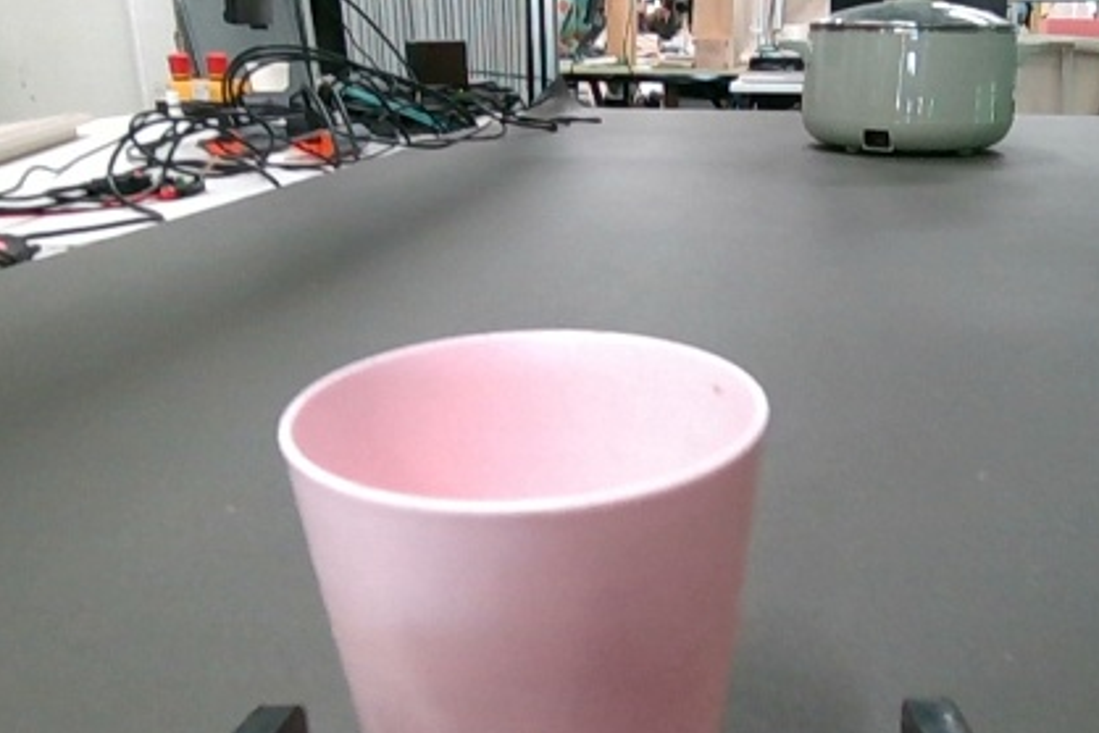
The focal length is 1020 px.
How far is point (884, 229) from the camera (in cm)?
72.5
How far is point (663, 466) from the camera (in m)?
0.187
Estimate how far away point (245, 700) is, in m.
0.218
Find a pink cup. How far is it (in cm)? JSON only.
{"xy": [542, 652], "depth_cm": 13.6}
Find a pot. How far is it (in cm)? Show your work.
Position in the image: (911, 72)
Edges: (808, 63), (1016, 63)
Size in the image = 1016 - 808 = 208 px
Actual size: about 22.8 cm
Distance = focal length * actual size / size in the image = 1020 * 22.8 / 208 = 111.8 cm
